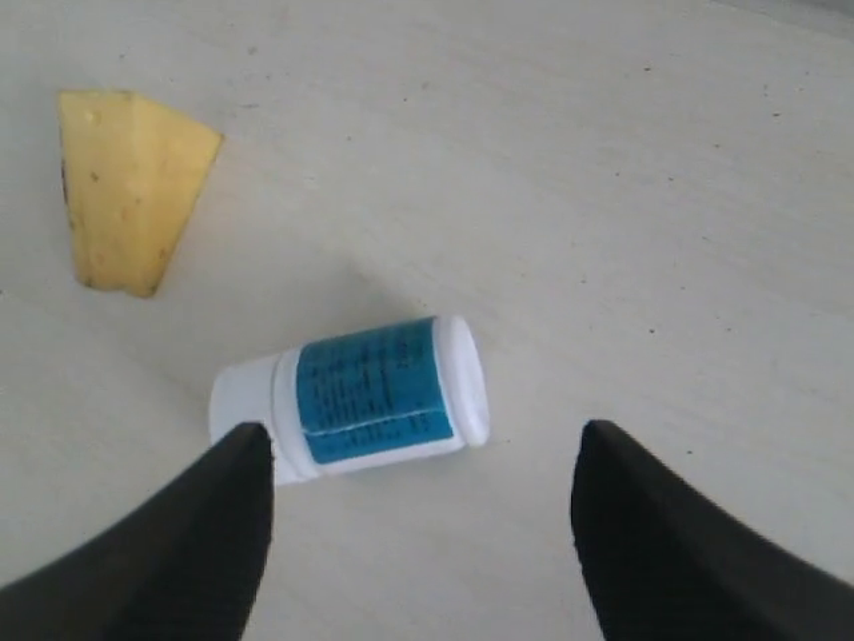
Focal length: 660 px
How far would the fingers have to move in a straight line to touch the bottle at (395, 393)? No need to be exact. 5 cm.
